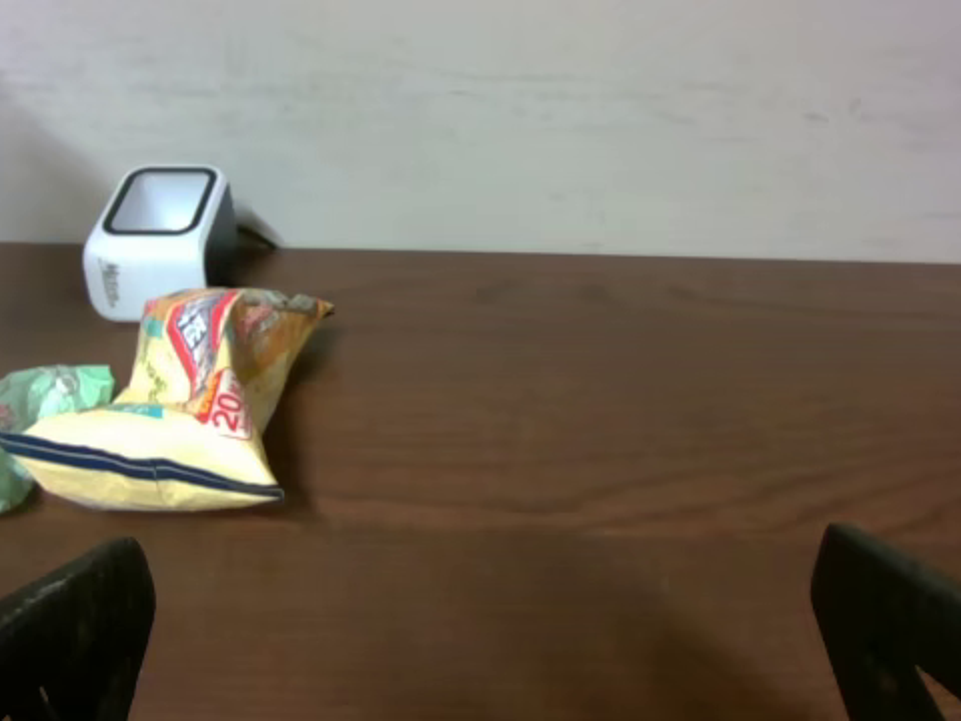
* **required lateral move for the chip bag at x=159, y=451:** Left
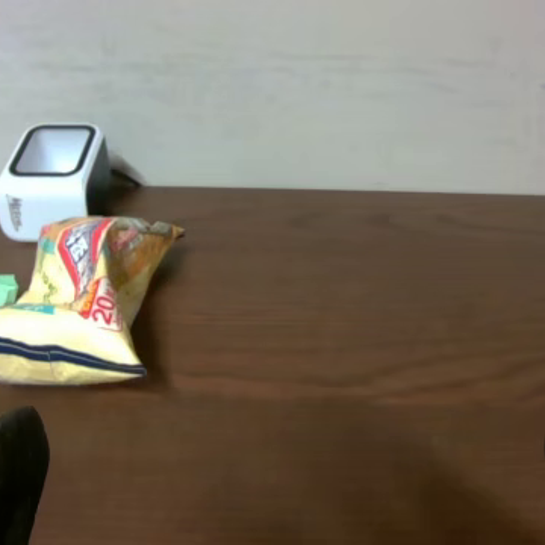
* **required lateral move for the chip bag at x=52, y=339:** Left
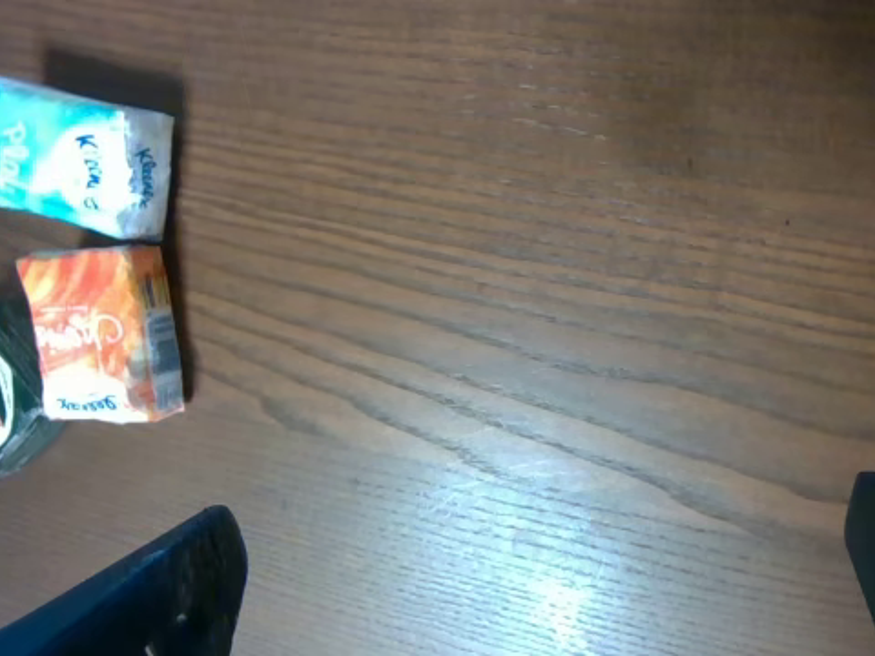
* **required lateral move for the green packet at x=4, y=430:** Left
